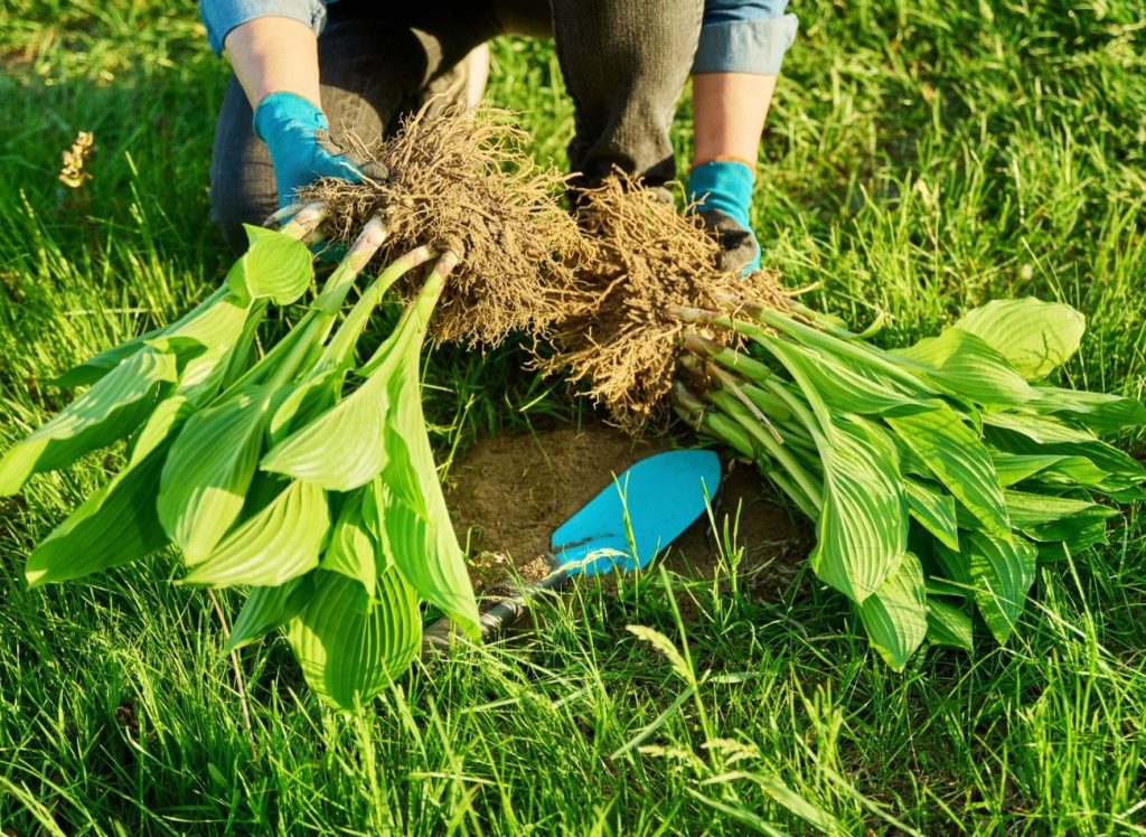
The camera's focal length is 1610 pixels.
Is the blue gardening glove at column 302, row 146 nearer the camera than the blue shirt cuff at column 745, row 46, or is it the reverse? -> blue gardening glove
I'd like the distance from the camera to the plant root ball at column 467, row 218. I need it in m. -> 1.50
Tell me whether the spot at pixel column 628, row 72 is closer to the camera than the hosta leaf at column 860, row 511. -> No.
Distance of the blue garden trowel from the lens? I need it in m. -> 1.59
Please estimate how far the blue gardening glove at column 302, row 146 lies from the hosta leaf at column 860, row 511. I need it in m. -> 0.63
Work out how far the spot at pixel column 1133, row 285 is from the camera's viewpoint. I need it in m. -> 1.78
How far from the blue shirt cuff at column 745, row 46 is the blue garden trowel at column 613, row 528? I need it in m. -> 0.60
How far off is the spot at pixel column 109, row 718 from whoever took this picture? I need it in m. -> 1.42
